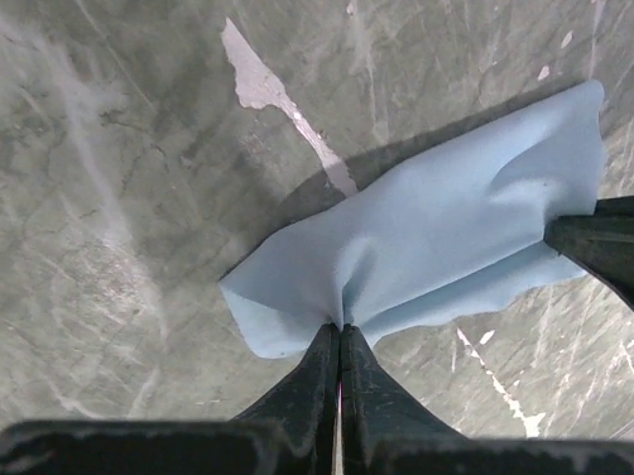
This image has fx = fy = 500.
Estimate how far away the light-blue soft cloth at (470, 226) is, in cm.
16.8
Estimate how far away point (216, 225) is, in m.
0.136
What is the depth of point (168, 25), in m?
0.103
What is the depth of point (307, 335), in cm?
15.9
